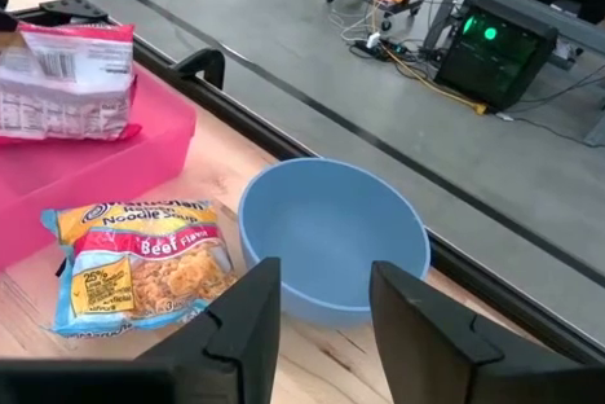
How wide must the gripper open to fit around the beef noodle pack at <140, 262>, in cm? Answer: Approximately 11.3cm.
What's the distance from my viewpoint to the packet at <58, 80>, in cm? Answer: Close to 36.1cm.
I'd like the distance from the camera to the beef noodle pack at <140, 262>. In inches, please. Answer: It's roughly 11.3in from the lens.
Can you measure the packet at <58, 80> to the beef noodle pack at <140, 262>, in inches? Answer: It comes to 7.5in.
